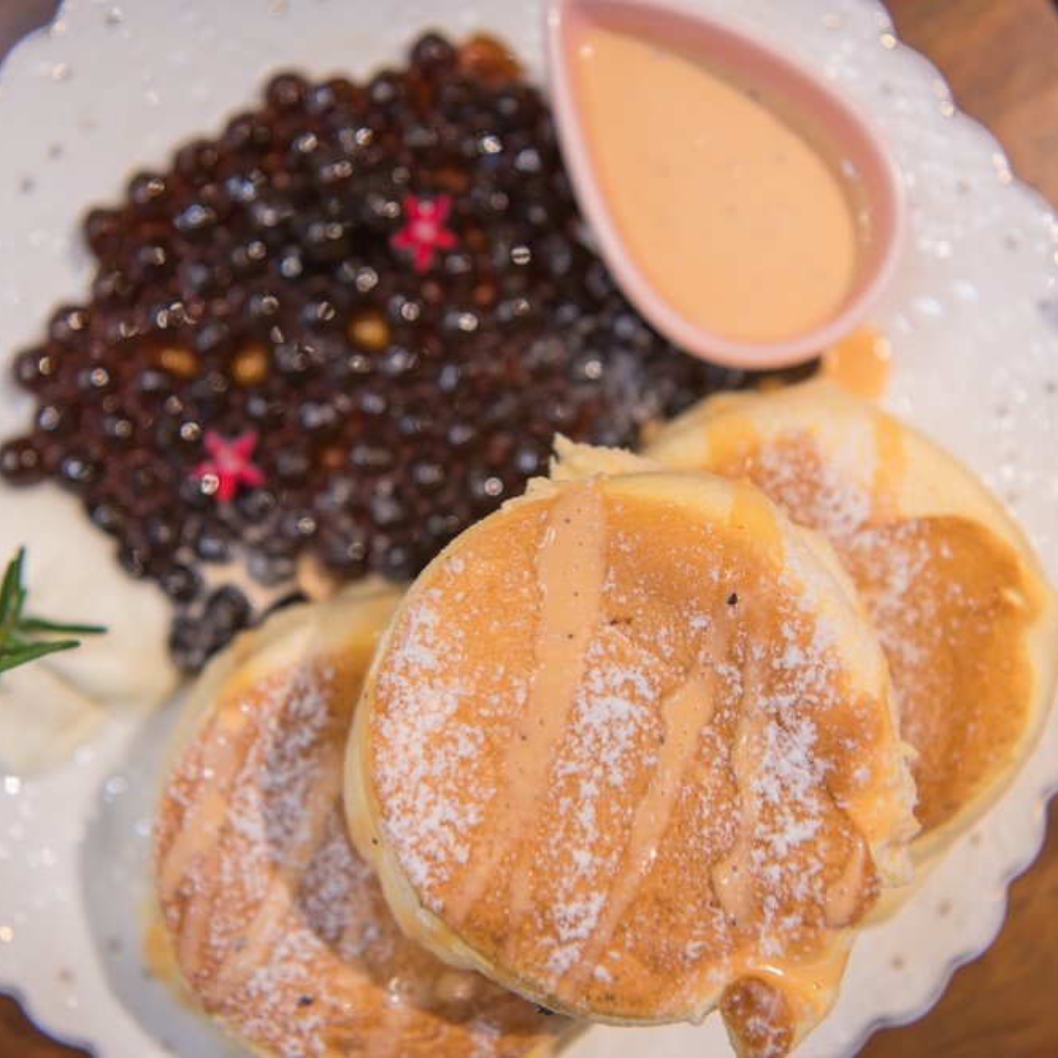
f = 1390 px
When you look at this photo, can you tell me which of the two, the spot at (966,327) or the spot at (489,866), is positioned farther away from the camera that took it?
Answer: spot at (966,327)
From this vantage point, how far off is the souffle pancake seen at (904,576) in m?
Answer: 0.249
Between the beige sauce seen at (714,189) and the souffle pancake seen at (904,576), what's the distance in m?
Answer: 0.080
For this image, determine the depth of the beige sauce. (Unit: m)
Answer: 0.262
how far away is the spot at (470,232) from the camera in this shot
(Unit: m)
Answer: 0.284
